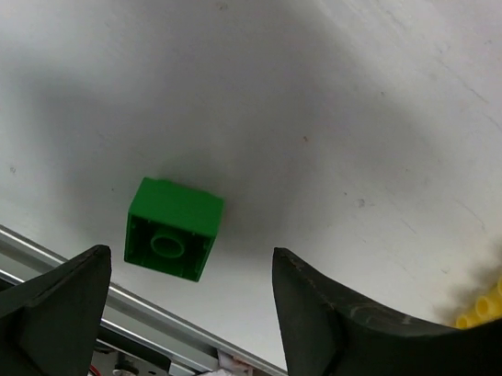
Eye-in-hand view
The green plastic cube has a width of 1.2 inches.
The distance between the lens and the green plastic cube is 5.0 inches.
